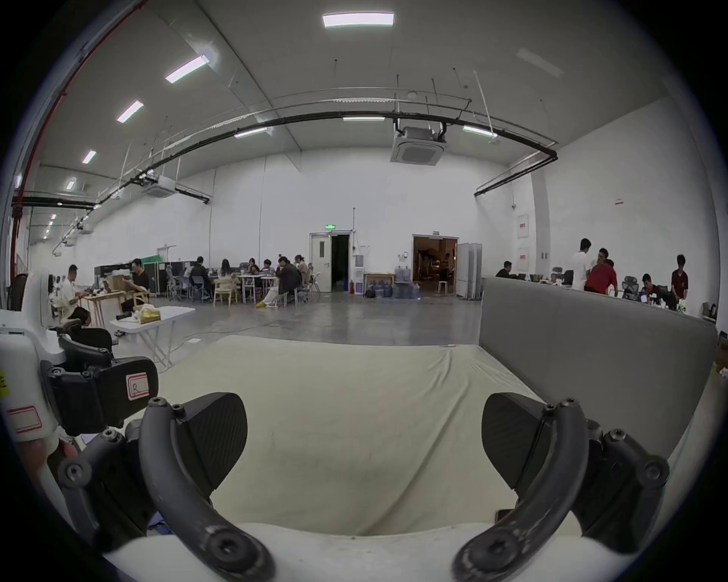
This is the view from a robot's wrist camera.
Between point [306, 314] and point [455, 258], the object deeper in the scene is point [455, 258].
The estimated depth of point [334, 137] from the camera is 548 centimetres.
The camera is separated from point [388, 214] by 647 centimetres.
